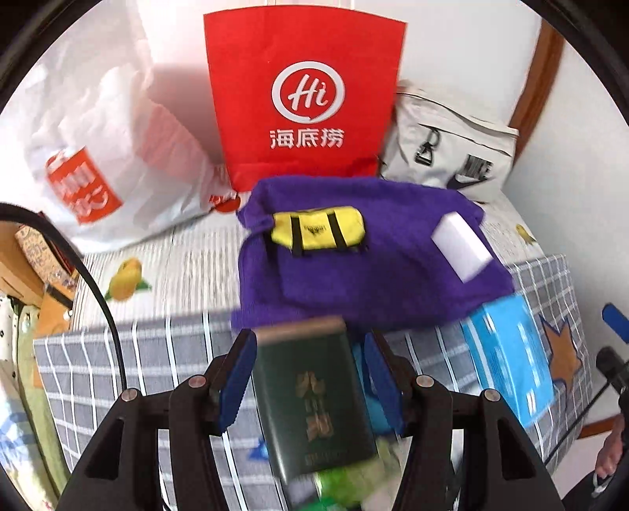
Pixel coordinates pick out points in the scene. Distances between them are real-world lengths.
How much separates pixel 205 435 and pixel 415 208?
1.255ft

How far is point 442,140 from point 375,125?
124 mm

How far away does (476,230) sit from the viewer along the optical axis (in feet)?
1.009

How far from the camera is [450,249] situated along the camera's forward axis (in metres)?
0.291

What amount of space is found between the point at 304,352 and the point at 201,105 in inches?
16.03

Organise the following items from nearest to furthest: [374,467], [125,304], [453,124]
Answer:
[374,467]
[125,304]
[453,124]

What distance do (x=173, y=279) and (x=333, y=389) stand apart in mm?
225

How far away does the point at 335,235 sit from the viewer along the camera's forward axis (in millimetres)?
278

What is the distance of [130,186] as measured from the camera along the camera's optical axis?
0.622 ft

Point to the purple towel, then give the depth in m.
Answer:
(354, 275), 0.278 m

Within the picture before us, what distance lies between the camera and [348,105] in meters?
0.244

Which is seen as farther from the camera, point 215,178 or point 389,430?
point 215,178

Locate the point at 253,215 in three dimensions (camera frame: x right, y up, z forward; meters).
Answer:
(-0.065, 0.067, 0.269)

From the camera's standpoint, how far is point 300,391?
0.158 metres

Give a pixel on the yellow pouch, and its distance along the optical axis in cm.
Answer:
(317,229), 28.8 cm

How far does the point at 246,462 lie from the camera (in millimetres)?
167

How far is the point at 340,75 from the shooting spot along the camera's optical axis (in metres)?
0.208

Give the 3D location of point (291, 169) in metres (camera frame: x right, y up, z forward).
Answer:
(-0.026, 0.147, 0.320)
